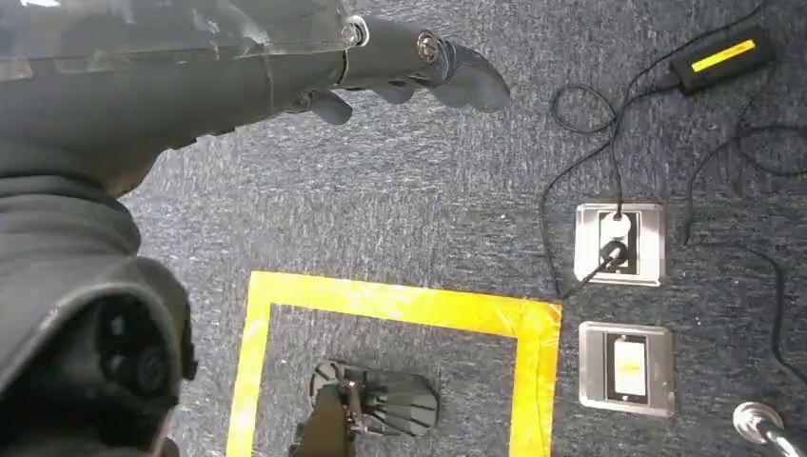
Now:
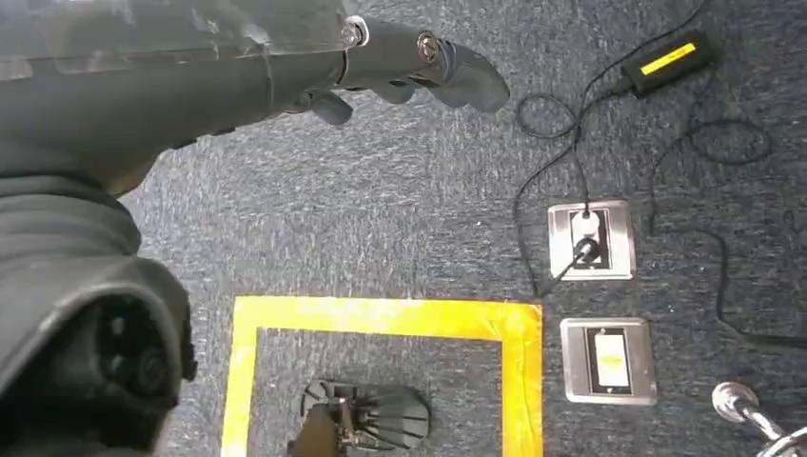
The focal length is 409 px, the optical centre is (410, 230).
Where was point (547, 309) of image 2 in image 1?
[567, 311]
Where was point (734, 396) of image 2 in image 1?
[757, 417]
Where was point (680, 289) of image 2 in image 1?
[711, 302]
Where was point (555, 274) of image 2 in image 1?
[579, 276]
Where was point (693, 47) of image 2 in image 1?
[752, 44]
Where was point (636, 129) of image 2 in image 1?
[679, 129]
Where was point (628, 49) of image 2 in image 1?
[679, 43]
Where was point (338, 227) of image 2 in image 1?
[358, 209]
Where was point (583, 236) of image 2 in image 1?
[612, 239]
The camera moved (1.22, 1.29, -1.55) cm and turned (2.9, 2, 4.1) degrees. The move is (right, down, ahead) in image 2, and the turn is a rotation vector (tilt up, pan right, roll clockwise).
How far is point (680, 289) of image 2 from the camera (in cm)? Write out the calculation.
Same point in image 1: (711, 302)
Lens distortion: small
Corrected for the turn = (711, 302) rotated by (-2.9, -2, -4.1) degrees = (697, 301)
Parallax in x = 697 - 680 = 17 px
Pixels from centre = 697 - 410 = 287 px
Depth = (focal length · move right - pixels from centre · move ahead) / parallax = (409 · 1.22 - 287 · (-1.55)) / 17 = (498.98 - (-444.85)) / 17 = 943.83 / 17 = 55.5 cm
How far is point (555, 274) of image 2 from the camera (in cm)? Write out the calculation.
Same point in image 1: (579, 276)
Lens distortion: small
Corrected for the turn = (579, 276) rotated by (-2.9, -2, -4.1) degrees = (567, 285)
Parallax in x = 567 - 555 = 12 px
Pixels from centre = 567 - 410 = 157 px
Depth = (focal length · move right - pixels from centre · move ahead) / parallax = (409 · 1.22 - 157 · (-1.55)) / 12 = (498.98 - (-243.35)) / 12 = 742.33 / 12 = 61.9 cm
